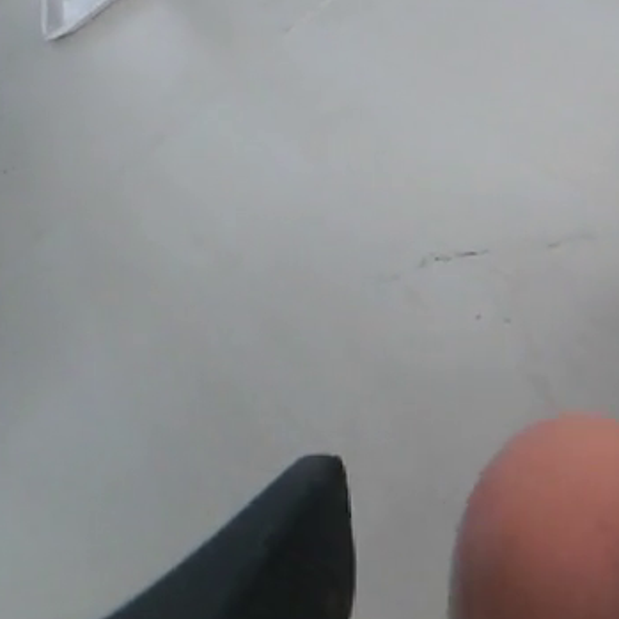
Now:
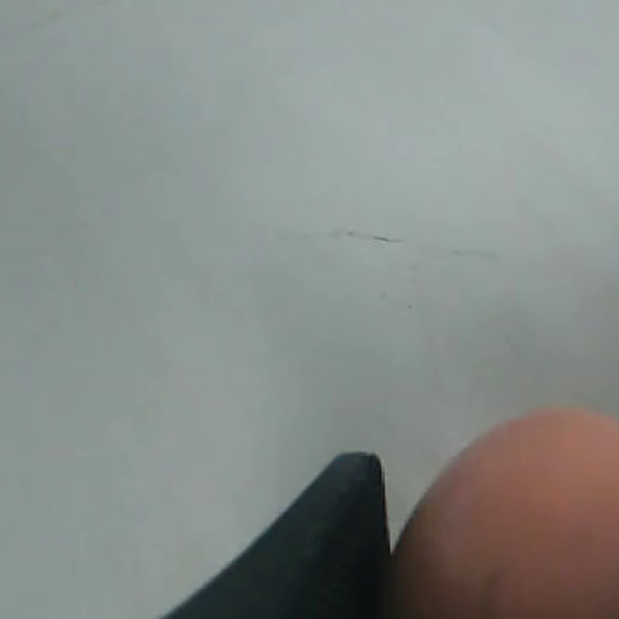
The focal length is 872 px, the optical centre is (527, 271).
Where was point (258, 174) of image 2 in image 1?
[342, 225]
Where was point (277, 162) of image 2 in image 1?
[359, 205]
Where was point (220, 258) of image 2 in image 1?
[315, 323]
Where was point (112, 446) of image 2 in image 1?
hidden
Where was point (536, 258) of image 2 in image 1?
out of view
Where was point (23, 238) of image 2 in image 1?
[144, 357]
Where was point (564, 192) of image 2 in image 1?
out of view
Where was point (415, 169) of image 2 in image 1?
[495, 165]
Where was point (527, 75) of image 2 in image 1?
[600, 20]
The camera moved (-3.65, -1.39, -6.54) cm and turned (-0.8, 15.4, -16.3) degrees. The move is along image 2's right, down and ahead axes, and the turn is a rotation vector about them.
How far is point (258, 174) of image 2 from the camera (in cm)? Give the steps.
Same point in image 1: (342, 225)
Lens distortion: small
Corrected for the turn = (342, 225) rotated by (0.8, -15.4, 16.3) degrees = (104, 117)
Disparity in x = 104 - 258 = -154 px
Pixels from centre = 104 - 527 = -423 px
Depth = (focal length * move right - pixels from centre * move ahead) / disparity = (872 * (-3.65) - (-423) * (-6.54)) / (-154) = (-3182.8 - 2766.42) / (-154) = -5949.22 / (-154) = 38.6 cm
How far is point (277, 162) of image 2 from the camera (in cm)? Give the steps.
Same point in image 1: (359, 205)
Lens distortion: small
Corrected for the turn = (359, 205) rotated by (0.8, -15.4, 16.3) degrees = (130, 102)
Disparity in x = 130 - 277 = -147 px
Pixels from centre = 130 - 527 = -397 px
Depth = (focal length * move right - pixels from centre * move ahead) / disparity = (872 * (-3.65) - (-397) * (-6.54)) / (-147) = (-3182.8 - 2596.38) / (-147) = -5779.18 / (-147) = 39.3 cm
